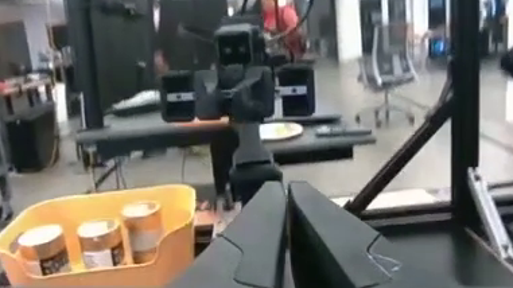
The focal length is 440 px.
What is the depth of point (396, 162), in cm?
75.3
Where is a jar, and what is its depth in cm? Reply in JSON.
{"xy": [100, 233], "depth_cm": 61.8}
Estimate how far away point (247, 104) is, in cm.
50.3
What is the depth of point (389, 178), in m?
0.76
